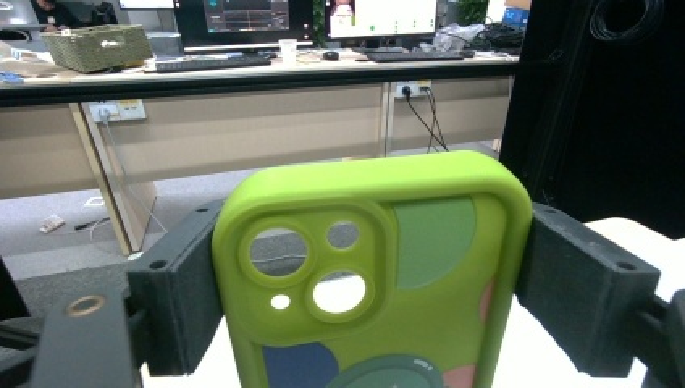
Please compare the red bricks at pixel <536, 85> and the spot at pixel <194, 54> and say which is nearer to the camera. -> I'd need a view that shows the red bricks, and this one doesn't.
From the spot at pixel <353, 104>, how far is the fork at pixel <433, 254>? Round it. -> I can't see the fork here.
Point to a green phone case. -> <380, 274>
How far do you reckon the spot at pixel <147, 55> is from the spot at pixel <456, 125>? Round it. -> roughly 1.4 m
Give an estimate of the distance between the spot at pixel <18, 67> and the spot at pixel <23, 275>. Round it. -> They're about 0.9 m apart.
